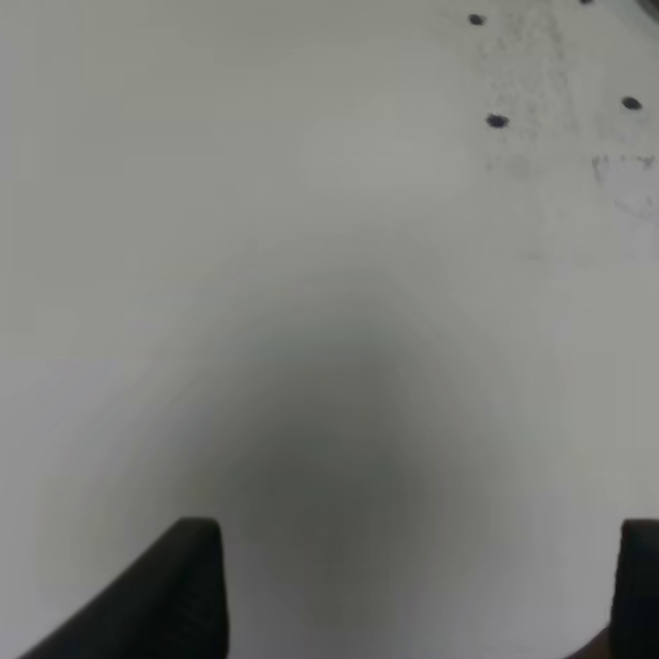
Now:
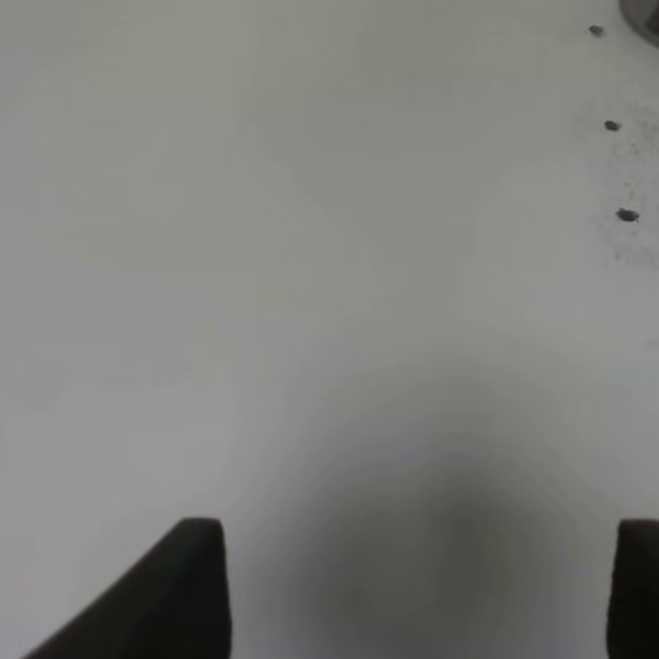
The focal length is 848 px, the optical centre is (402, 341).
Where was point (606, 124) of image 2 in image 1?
[470, 17]
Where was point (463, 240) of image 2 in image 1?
[330, 163]
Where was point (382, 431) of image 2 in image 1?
[263, 383]
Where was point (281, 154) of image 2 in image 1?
[119, 79]
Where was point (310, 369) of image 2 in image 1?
[180, 324]
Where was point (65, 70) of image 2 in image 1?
out of view
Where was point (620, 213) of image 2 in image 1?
[489, 119]
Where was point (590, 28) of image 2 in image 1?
out of view
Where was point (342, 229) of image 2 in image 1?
[198, 161]
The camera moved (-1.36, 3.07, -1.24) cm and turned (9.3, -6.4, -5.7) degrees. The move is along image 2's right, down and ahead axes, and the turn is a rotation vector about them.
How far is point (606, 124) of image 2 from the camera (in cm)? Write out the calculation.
In image 1: (470, 17)
Lens distortion: small
Corrected for the turn = (470, 17) rotated by (-9.3, 6.4, 5.7) degrees = (586, 175)
Disparity in y = 175 - 124 = 51 px
Pixels from centre = 175 - 341 = -166 px
Depth = (focal length * move down - pixels from centre * move ahead) / disparity = (848 * 3.07 - (-166) * (-1.24)) / 51 = (2603.36 - 205.84) / 51 = 2397.52 / 51 = 47.0 cm
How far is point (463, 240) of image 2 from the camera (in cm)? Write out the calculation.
In image 1: (330, 163)
Lens distortion: small
Corrected for the turn = (330, 163) rotated by (-9.3, 6.4, 5.7) degrees = (436, 302)
Disparity in y = 302 - 240 = 62 px
Pixels from centre = 302 - 341 = -39 px
Depth = (focal length * move down - pixels from centre * move ahead) / disparity = (848 * 3.07 - (-39) * (-1.24)) / 62 = (2603.36 - 48.36) / 62 = 2555 / 62 = 41.2 cm
